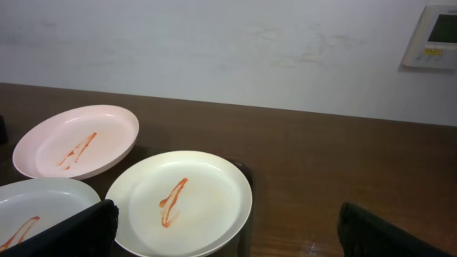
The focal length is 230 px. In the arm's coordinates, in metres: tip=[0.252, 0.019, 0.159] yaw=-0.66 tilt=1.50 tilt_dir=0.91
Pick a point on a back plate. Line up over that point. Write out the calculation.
Back plate: at (77, 140)
Spot straight below the gripper: below the picture
Error right in the picture ≈ -0.258 m
Error up in the picture ≈ 0.277 m
Picture right, in the arm's axes = (cos(yaw), sin(yaw)) = (cos(-0.66), sin(-0.66)) = (0.790, -0.613)
Picture up, in the arm's axes = (-sin(yaw), cos(yaw)) = (0.613, 0.790)
Move = error right × picture right + error up × picture up = -0.258 × (0.790, -0.613) + 0.277 × (0.613, 0.790) = (-0.034, 0.377) m
Goal = tip + move = (0.252, 0.019) + (-0.034, 0.377) = (0.218, 0.396) m
Length of the move = √((-0.034)² + 0.377²) = 0.379 m
Already lined up (within 0.02 m)? 0.379 ≥ 0.02, so no
